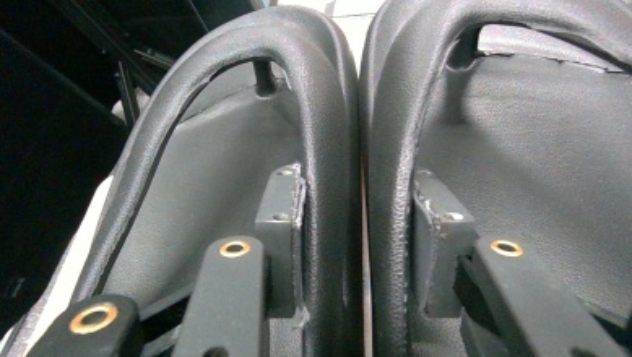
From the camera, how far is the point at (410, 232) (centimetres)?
9
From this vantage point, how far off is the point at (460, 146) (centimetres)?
16
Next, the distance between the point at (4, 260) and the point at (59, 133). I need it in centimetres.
31
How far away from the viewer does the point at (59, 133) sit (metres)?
0.87
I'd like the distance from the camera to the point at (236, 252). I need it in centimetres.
7
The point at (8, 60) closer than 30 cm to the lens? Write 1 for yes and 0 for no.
0
